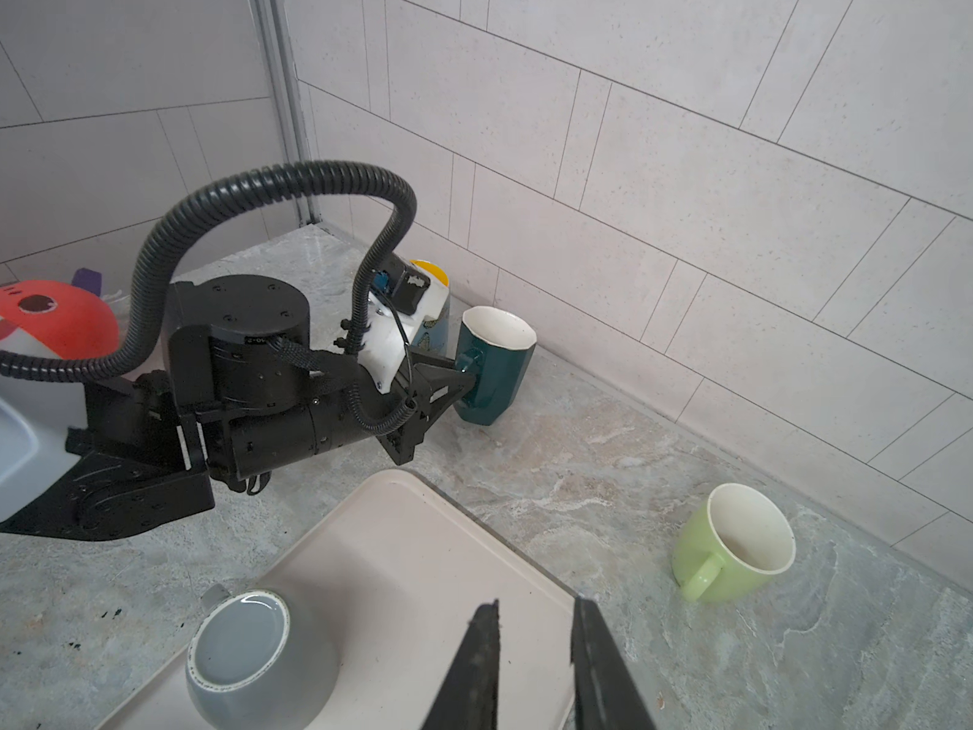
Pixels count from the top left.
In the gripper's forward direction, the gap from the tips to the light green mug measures 19.5 cm.
